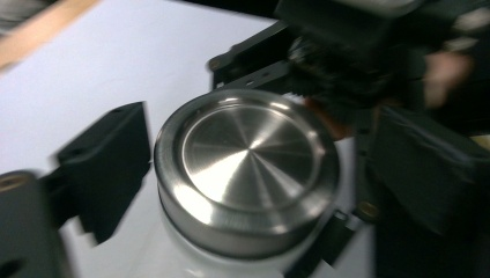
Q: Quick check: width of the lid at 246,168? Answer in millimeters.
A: approximately 70 mm
